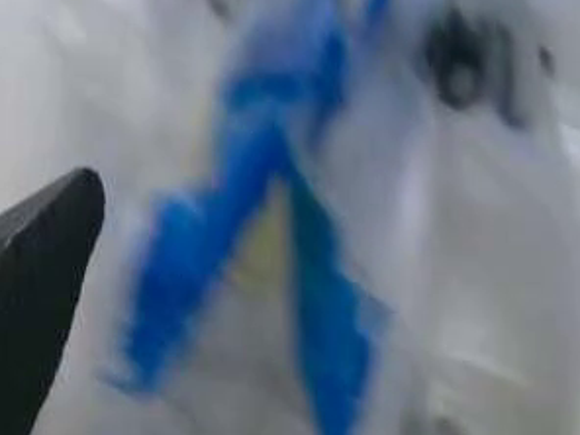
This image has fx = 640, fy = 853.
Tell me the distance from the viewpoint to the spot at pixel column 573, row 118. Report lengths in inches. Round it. Measured from the camera, the spot at pixel column 573, row 118 is 10 inches away.
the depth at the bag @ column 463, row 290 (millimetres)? The camera sees the bag @ column 463, row 290 at a depth of 299 millimetres.
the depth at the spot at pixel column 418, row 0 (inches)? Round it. The spot at pixel column 418, row 0 sits 12 inches from the camera.
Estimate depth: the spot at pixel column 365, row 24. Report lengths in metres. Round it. From the viewpoint of this photo, the spot at pixel column 365, row 24 is 0.30 metres away.
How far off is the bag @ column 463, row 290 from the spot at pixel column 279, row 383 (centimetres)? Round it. As the crow flies, the spot at pixel column 279, row 383 to the bag @ column 463, row 290 is 10 centimetres.
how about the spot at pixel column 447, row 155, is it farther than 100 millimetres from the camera yes
